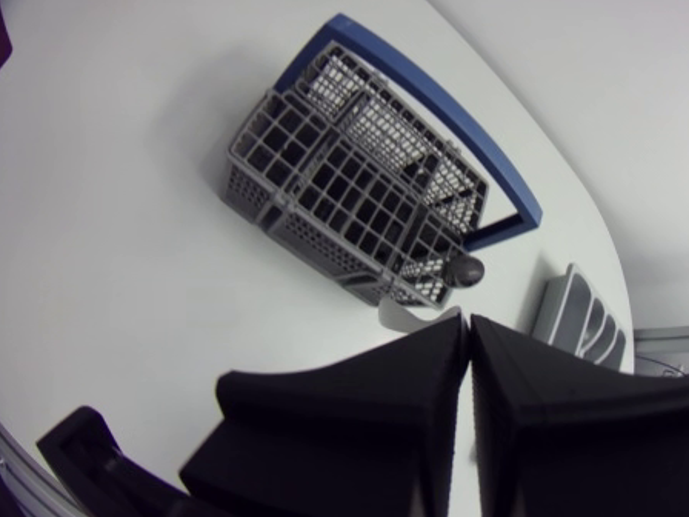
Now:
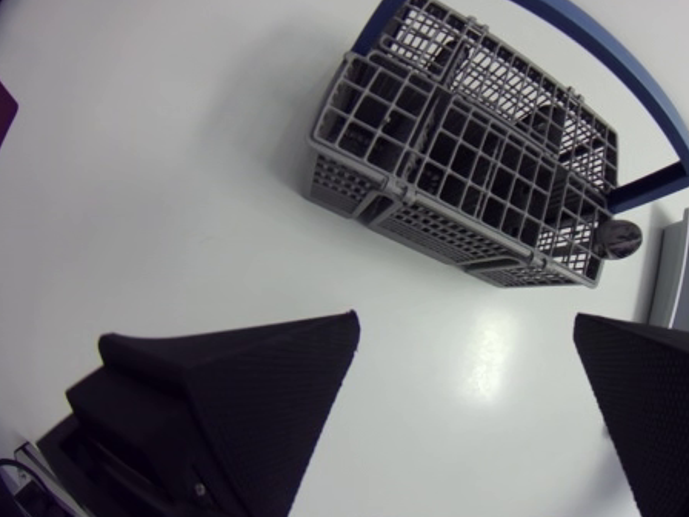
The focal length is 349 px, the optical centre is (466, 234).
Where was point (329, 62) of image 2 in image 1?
[262, 89]
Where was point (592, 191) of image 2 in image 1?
[450, 229]
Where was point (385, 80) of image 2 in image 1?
[292, 116]
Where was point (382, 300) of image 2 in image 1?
[267, 298]
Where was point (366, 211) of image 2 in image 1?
[265, 219]
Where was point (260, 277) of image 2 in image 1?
[174, 258]
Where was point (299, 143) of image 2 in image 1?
[221, 153]
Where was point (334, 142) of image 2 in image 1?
[244, 157]
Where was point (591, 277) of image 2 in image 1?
[437, 301]
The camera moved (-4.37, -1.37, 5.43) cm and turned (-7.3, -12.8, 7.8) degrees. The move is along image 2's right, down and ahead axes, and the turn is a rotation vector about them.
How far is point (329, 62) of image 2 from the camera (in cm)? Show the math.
In image 1: (262, 89)
Lens distortion: too large to triangulate
Depth by eye ≈ 29.1 cm
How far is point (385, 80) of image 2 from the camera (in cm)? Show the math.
In image 1: (292, 116)
Lens distortion: too large to triangulate
Depth by eye ≈ 19.6 cm
